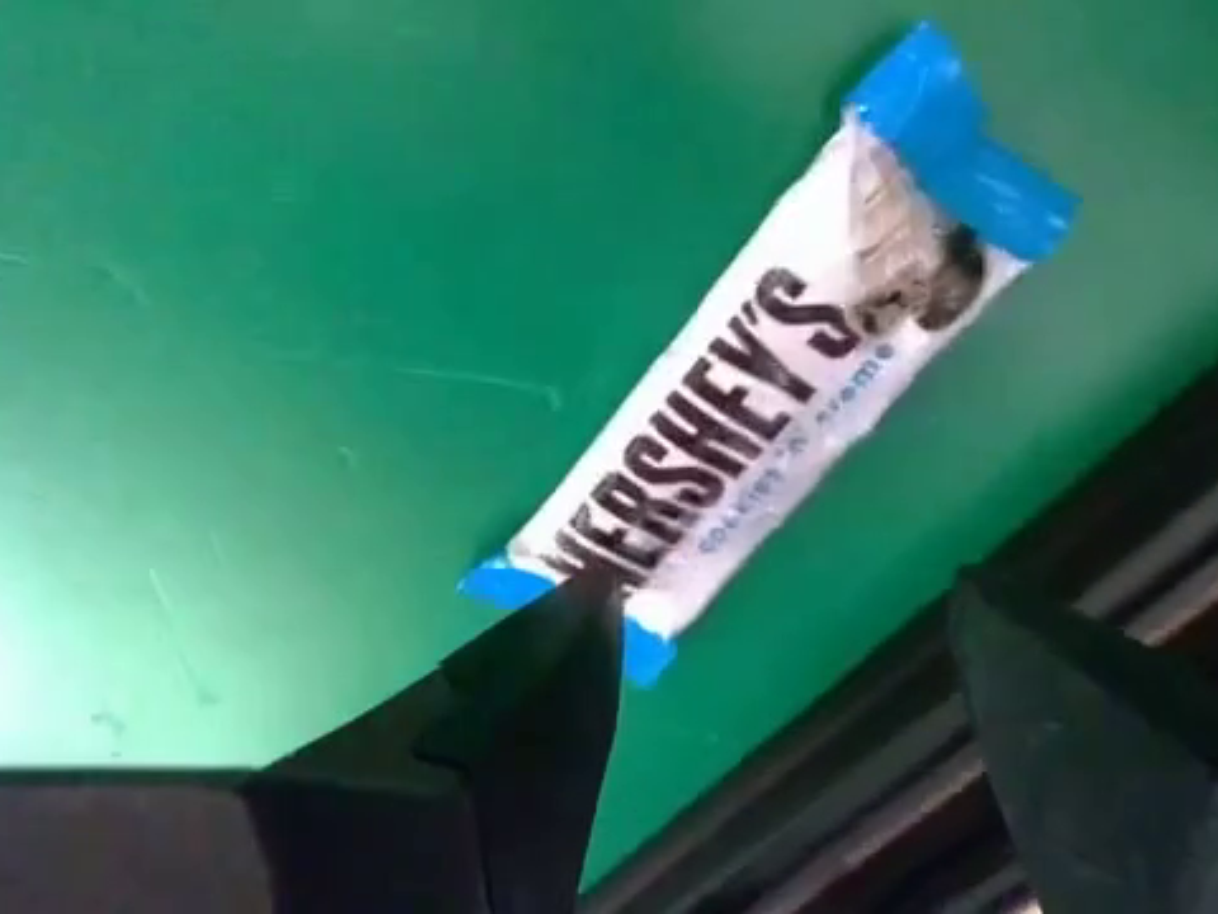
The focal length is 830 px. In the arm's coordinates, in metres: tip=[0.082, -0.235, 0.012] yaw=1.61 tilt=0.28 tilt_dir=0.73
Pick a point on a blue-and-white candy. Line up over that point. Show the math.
Blue-and-white candy: at (757, 382)
Spot straight below the gripper: (770, 530)
Offset right in the image ≈ -0.002 m
Offset up in the image ≈ 0.025 m
Image right, in the arm's axes = (cos(yaw), sin(yaw)) = (cos(1.61), sin(1.61)) = (-0.039, 0.999)
Image up, in the arm's axes = (-sin(yaw), cos(yaw)) = (-0.999, -0.039)
Move = offset right × image right + offset up × image up = -0.002 × (-0.039, 0.999) + 0.025 × (-0.999, -0.039) = (-0.025, -0.003) m
Target = tip + move = (0.082, -0.235) + (-0.025, -0.003) = (0.057, -0.238) m
Distance to move = √((-0.025)² + (-0.003)²) = 0.025 m
Lined up already (within 0.02 m)? 0.025 ≥ 0.02, so no
